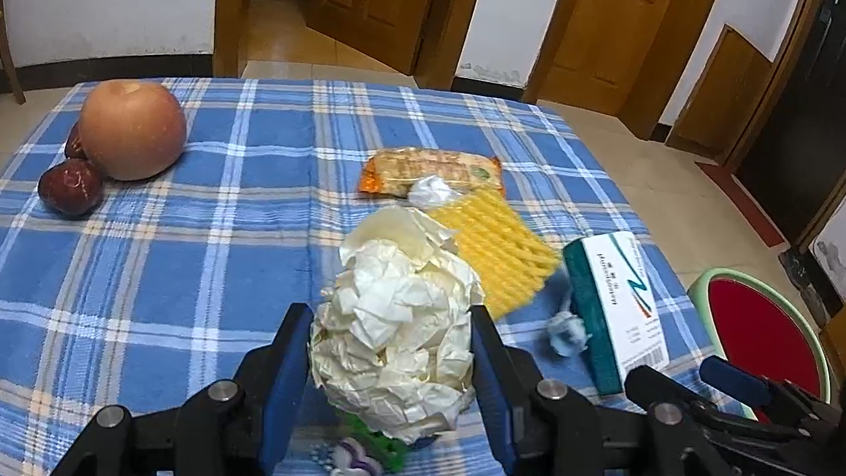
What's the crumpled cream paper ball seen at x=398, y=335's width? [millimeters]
41 mm
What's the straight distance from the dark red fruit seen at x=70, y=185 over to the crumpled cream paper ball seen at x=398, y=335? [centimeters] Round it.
22 cm
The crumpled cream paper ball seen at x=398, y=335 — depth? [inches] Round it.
4 in
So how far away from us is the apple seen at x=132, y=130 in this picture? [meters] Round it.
0.20 m
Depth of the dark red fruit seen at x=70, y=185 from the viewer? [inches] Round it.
7 in
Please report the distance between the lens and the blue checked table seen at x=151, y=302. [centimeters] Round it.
17 cm
